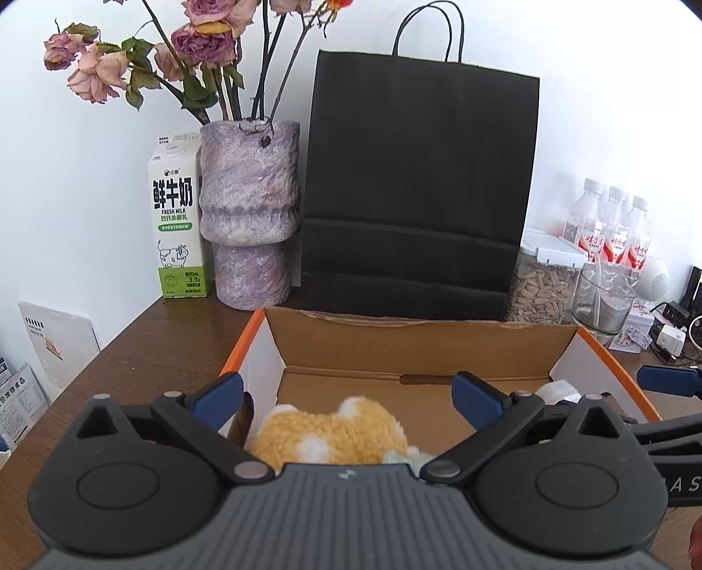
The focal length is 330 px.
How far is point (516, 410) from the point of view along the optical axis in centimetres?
8.3

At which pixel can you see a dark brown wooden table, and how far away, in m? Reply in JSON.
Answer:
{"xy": [145, 347], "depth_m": 0.328}

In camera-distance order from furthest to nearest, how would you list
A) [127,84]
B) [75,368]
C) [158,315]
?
[75,368]
[158,315]
[127,84]

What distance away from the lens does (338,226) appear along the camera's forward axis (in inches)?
14.36

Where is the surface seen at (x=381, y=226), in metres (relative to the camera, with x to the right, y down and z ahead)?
(0.037, -0.075, 0.361)

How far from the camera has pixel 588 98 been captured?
341mm

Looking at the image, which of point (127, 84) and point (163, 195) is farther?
point (163, 195)

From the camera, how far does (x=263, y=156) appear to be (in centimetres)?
33.2

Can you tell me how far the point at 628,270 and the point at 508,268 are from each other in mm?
282

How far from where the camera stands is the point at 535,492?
46 mm

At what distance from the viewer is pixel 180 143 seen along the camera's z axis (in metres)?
0.360

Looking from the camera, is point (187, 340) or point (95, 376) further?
point (187, 340)

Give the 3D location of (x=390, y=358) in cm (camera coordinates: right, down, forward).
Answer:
(3.9, 6.1, 30.5)

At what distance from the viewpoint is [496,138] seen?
29.8cm

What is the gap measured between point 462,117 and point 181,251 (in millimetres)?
392

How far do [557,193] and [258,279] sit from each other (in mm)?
462

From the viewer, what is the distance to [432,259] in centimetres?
36.8

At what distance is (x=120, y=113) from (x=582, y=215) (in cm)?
78.1
